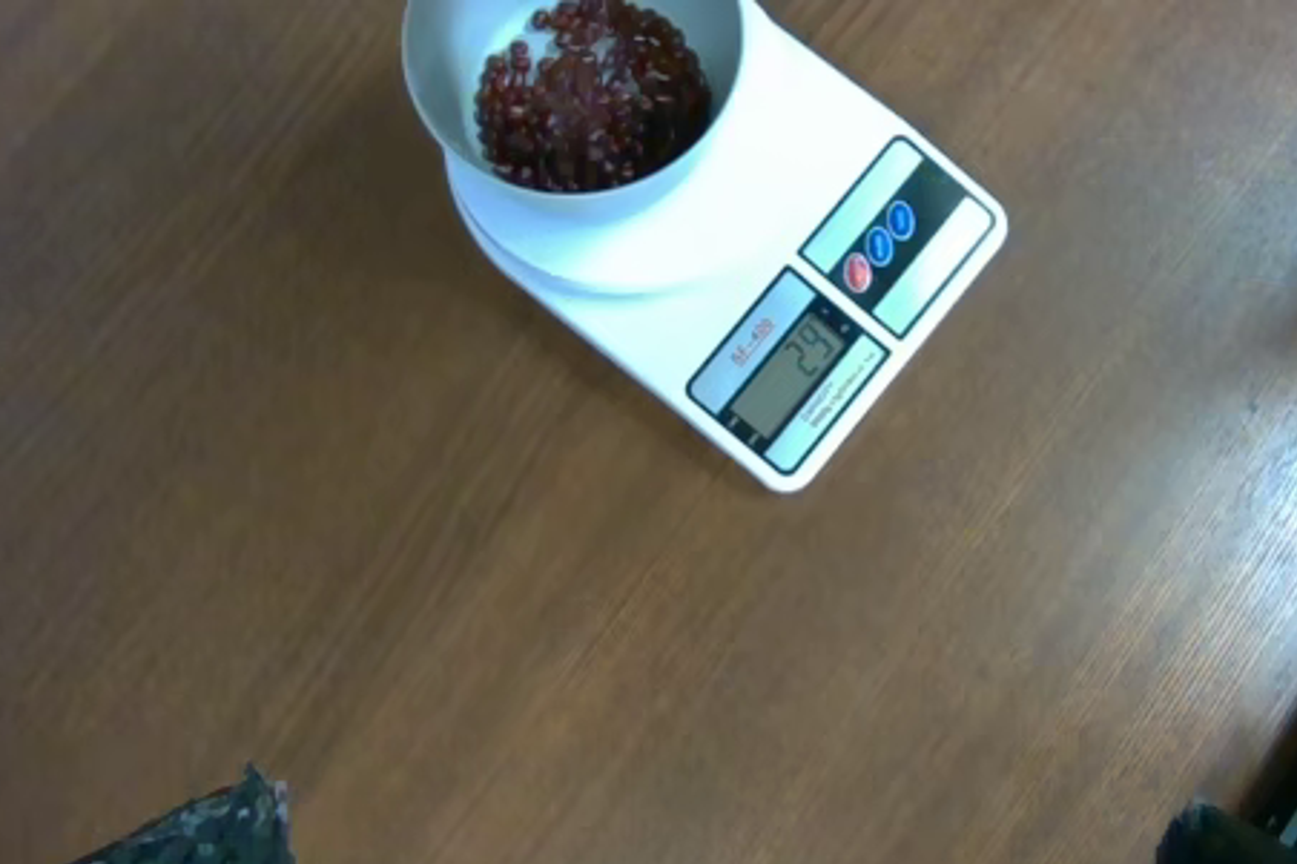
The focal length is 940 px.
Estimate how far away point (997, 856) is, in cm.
37.2
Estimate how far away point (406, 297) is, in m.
0.40
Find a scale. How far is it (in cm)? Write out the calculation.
Pixel: (764, 291)
Edge pixels: (604, 351), (831, 70)
Size in the image = √((831 − 604)² + (351 − 70)²) = 361 px
Physical size ≈ 15.2 cm
Distance from the camera = focal length × physical size ÷ size in the image = 940 × 15.2 ÷ 361 = 39.6 cm
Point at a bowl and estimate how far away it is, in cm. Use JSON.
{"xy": [457, 53], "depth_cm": 35.0}
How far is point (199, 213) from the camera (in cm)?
40.6
